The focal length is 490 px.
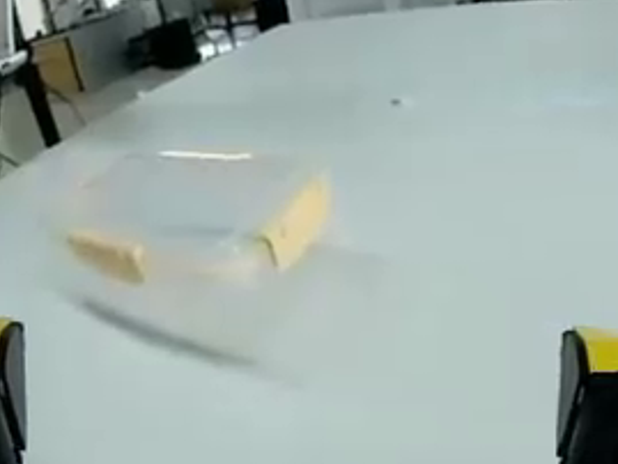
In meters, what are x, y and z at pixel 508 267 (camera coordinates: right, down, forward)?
(0.115, 0.025, 0.268)

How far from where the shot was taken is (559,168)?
338 millimetres

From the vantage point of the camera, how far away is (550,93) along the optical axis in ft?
1.50

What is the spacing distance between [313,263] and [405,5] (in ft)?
3.60

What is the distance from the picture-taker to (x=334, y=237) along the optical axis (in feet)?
1.09

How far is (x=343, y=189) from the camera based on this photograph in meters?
0.39

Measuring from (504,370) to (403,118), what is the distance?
327mm

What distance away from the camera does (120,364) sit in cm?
26.5

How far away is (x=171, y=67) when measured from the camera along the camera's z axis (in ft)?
14.66

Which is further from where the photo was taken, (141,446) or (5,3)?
(5,3)

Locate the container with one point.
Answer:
(201, 214)

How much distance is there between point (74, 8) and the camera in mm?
4585

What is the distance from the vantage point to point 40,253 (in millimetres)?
389

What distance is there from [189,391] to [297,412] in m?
0.06

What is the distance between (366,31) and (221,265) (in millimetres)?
800

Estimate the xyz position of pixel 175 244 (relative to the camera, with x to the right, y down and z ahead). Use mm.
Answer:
(-62, 7, 224)

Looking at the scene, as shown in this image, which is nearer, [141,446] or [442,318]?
[141,446]

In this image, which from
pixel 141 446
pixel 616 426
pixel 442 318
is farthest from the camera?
pixel 442 318
